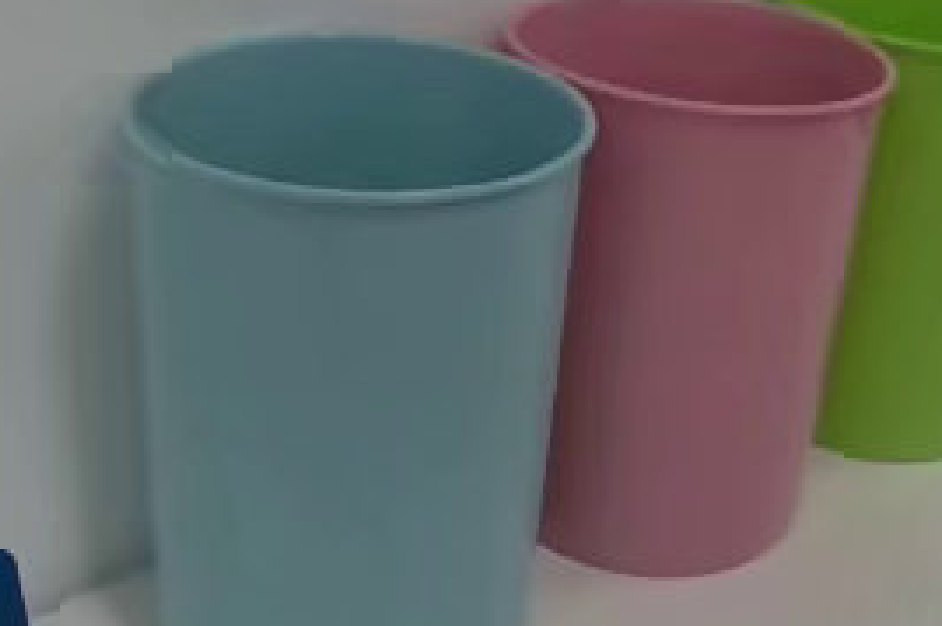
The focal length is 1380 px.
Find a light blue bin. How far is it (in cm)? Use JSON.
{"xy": [351, 313], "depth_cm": 43.4}
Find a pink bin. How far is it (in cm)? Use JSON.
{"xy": [723, 180], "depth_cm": 53.2}
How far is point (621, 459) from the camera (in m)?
0.59
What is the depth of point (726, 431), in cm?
58.8
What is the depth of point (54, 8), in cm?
48.9
